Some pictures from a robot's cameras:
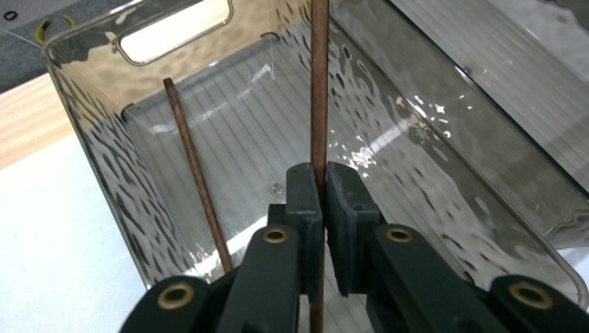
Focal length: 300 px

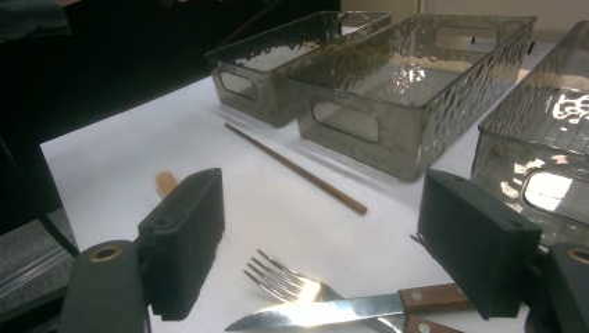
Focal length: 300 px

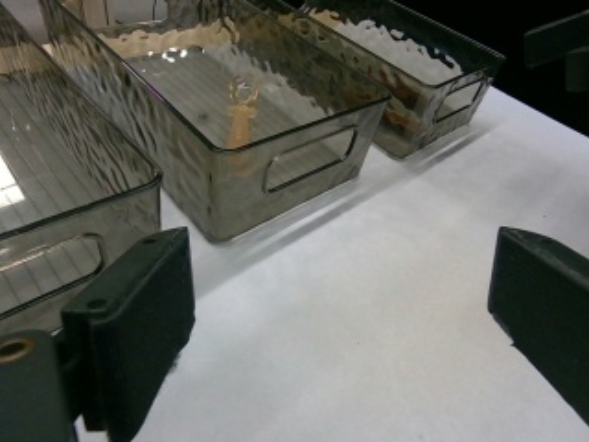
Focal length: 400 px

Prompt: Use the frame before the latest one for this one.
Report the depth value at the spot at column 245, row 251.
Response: I'd estimate 24.2 cm.

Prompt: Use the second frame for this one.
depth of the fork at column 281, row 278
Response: The camera is 21.7 cm from the fork at column 281, row 278.

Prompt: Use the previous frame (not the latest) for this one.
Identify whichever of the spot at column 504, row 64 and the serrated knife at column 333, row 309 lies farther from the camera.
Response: The spot at column 504, row 64 is the farther one.

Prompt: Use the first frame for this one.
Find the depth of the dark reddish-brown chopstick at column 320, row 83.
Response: The camera is 9.2 cm from the dark reddish-brown chopstick at column 320, row 83.

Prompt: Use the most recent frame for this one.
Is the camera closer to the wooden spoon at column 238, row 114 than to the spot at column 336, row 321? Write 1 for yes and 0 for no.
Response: 0

